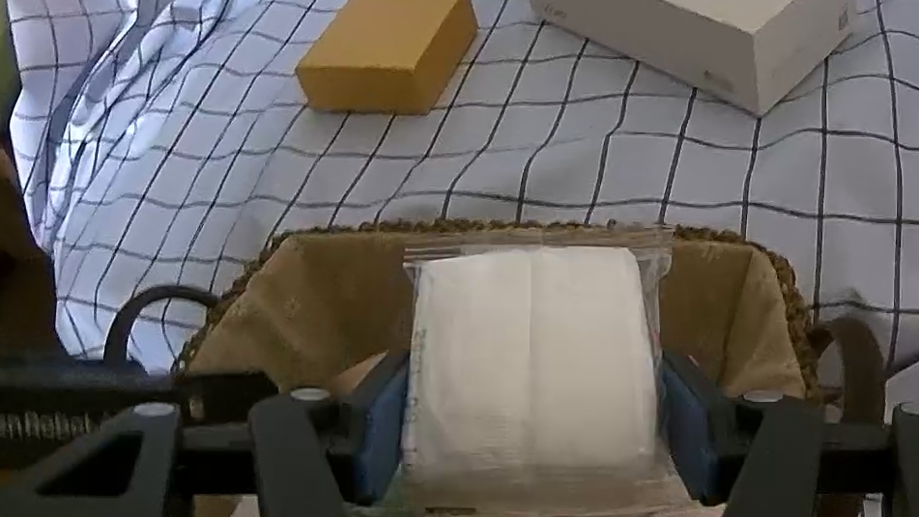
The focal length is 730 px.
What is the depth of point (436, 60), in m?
0.407
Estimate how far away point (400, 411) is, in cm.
11.5
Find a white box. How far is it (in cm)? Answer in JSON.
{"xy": [732, 3], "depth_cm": 31.8}
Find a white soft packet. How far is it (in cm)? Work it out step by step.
Position in the image: (533, 404)
Edges: (410, 381), (657, 381)
Size in the image = 657 - 410 = 247 px
Actual size ≈ 4.2 cm
Depth = focal length × actual size / size in the image = 730 × 4.2 / 247 = 12.4 cm
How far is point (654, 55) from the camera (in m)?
0.370
